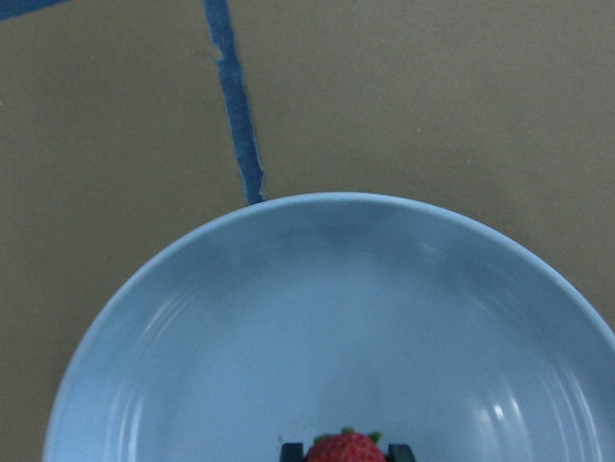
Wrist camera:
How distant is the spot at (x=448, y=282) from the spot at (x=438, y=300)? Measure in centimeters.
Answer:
0.7 centimeters
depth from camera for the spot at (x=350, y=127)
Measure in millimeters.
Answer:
170 millimeters
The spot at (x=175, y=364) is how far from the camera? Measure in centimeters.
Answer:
16.3 centimeters
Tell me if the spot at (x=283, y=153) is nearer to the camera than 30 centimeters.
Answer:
yes
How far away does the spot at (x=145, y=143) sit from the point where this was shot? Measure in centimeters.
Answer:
17.8 centimeters
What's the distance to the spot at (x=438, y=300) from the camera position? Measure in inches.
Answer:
6.2 inches
